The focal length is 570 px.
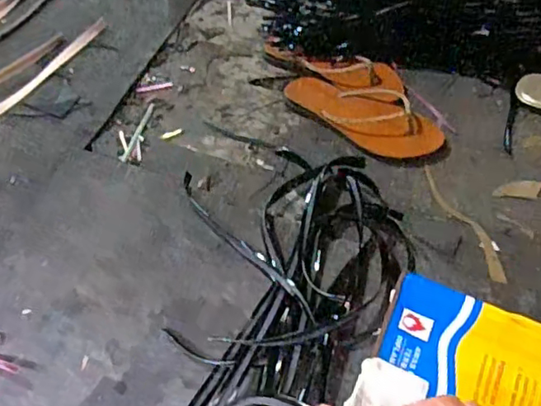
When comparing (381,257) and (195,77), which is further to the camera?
(195,77)

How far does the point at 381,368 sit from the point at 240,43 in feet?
2.348

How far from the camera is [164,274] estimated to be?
685 millimetres

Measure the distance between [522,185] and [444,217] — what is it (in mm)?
136

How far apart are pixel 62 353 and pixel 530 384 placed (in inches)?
18.36

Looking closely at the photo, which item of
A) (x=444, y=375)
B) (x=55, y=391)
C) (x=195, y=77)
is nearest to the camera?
(x=444, y=375)

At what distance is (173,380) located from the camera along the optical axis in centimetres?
60.0

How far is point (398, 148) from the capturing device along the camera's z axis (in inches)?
31.41

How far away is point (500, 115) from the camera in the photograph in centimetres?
86.5

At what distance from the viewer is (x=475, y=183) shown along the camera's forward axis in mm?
789

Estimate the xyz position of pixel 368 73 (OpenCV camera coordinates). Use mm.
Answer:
(152, -205, 884)

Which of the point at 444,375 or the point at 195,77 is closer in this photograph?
the point at 444,375

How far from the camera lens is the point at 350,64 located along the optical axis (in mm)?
906

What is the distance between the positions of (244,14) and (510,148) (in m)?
0.511

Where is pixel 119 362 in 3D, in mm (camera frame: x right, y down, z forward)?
(-163, 170, 616)

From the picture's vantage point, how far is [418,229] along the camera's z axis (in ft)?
2.315

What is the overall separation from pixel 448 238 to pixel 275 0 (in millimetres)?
583

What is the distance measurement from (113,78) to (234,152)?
0.255 metres

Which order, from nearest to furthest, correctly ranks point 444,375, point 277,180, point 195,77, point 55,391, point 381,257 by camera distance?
point 444,375 < point 55,391 < point 381,257 < point 277,180 < point 195,77

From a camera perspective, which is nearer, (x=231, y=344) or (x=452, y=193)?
(x=231, y=344)

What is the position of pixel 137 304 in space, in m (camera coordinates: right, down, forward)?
(-0.155, 0.117, 0.661)

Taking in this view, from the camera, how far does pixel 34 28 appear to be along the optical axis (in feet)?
3.212

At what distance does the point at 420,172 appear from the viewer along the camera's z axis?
0.794 m
